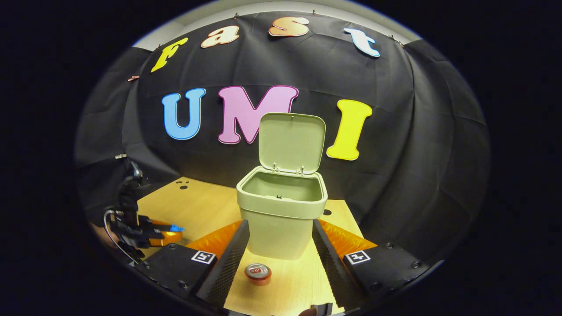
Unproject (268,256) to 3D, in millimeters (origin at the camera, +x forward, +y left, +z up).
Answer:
(324, 36, -314)

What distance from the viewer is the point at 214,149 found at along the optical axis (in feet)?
2.109

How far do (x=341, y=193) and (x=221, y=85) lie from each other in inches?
33.00

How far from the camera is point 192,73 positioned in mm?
465

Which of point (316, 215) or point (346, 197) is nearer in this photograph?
point (316, 215)

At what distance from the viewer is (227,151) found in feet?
2.098

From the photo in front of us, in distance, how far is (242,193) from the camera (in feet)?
0.871

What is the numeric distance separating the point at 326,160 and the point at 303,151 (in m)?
0.235

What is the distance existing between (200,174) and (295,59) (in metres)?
0.855

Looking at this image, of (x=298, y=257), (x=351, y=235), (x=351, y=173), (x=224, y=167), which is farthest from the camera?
(x=224, y=167)

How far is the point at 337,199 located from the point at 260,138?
0.559m

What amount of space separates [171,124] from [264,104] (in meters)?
0.539

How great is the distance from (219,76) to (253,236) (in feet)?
2.336

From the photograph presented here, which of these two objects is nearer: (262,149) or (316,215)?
(316,215)

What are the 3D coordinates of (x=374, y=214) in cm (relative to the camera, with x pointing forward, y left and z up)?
(60.7, -52.3, -33.3)

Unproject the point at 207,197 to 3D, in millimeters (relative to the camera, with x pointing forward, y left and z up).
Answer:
(647, 386, -211)

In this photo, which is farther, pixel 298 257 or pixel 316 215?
pixel 298 257

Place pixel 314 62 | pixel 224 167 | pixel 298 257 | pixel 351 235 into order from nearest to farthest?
pixel 351 235, pixel 298 257, pixel 314 62, pixel 224 167

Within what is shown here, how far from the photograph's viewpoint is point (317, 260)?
33.1 centimetres

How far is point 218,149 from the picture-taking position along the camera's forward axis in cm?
64.0

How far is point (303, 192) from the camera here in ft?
1.521

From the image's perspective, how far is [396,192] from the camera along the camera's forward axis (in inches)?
19.54

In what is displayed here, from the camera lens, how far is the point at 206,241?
0.088 m
